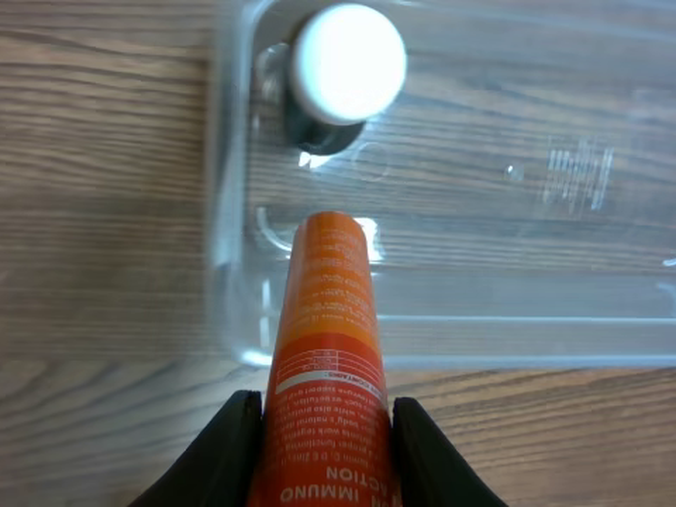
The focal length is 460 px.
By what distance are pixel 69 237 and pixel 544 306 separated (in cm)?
27.6

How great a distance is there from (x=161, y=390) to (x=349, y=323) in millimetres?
192

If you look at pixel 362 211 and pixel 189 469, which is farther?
pixel 362 211

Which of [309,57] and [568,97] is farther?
[568,97]

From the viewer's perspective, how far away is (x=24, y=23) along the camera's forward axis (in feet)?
0.649

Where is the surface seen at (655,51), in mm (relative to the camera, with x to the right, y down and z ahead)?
(179, -114, 262)

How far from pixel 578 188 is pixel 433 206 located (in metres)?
0.091

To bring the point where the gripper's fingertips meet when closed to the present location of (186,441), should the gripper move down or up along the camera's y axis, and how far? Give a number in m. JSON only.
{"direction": "down", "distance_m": 0.077}

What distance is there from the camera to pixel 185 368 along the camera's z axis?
255 mm

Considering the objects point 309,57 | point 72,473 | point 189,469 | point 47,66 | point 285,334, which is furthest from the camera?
point 72,473

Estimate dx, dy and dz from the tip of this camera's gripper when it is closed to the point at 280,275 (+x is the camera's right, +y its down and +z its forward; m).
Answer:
(-0.028, -0.022, 0.157)

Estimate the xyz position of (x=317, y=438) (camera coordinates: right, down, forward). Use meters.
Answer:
(-0.003, 0.031, 0.077)

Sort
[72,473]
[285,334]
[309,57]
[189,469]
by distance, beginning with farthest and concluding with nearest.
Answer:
[72,473]
[309,57]
[285,334]
[189,469]

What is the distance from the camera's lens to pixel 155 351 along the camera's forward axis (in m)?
0.249

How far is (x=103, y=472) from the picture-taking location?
26.1 cm

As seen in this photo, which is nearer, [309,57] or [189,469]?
[189,469]

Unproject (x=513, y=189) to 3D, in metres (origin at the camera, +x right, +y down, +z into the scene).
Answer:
(0.101, -0.037, 0.266)

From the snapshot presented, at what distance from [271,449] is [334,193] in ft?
0.591

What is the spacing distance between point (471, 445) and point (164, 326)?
0.215 m

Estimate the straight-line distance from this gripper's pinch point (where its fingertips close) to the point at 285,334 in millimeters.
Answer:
21

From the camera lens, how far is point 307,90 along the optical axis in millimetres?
133

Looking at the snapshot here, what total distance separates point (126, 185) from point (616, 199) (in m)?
0.280

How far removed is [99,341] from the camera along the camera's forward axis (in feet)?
0.791

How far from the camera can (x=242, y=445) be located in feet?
0.241

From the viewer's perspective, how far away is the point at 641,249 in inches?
11.62

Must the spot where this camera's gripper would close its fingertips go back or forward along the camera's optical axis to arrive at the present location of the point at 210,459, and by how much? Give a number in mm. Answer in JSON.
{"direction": "back", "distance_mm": 30}

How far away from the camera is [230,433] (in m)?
0.073
